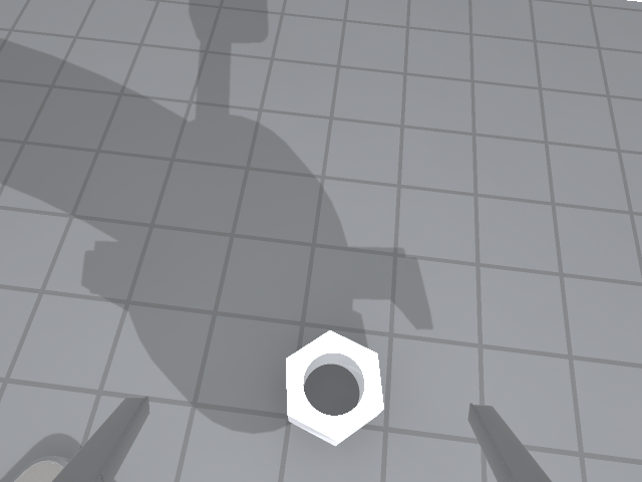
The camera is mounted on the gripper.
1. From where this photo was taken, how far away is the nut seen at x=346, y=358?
6.9 in
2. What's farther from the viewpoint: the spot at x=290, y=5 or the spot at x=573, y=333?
the spot at x=290, y=5
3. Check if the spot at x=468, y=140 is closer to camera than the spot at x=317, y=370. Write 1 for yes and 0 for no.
0
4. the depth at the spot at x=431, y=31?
10.6 in
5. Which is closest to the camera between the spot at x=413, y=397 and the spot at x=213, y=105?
the spot at x=413, y=397
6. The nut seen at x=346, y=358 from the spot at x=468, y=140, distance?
5.0 in
